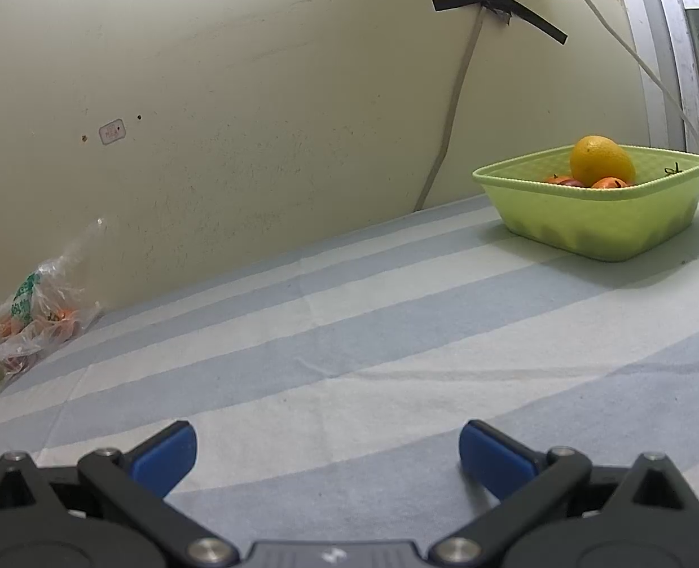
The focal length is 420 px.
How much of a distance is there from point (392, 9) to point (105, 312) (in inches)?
20.68

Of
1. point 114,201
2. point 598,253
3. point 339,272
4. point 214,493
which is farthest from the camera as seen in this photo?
point 114,201

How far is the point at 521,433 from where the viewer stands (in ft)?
0.491

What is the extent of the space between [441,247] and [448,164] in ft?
0.631

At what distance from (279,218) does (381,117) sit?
17.1 centimetres

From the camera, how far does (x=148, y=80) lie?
410 mm

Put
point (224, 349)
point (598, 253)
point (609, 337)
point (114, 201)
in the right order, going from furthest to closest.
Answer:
point (114, 201), point (224, 349), point (598, 253), point (609, 337)

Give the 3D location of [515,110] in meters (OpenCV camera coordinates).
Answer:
(0.214, -0.228, 0.482)

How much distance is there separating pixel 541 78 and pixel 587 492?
0.546 m

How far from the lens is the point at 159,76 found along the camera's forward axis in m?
0.411

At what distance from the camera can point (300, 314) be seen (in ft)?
1.016

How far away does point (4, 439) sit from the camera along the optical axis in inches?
9.83

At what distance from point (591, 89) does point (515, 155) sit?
0.170 metres

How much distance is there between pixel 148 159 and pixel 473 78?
403mm

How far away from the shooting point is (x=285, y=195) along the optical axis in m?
0.487

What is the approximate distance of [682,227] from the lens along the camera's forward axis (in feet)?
0.819

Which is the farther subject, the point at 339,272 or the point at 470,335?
the point at 339,272

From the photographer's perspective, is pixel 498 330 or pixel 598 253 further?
pixel 598 253

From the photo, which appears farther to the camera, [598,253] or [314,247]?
[314,247]

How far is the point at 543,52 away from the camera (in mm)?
456

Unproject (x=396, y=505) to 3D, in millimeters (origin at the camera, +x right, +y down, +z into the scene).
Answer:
(18, 80, 137)

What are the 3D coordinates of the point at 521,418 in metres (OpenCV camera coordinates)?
(0.071, 0.054, 0.157)

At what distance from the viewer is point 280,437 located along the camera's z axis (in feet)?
0.618
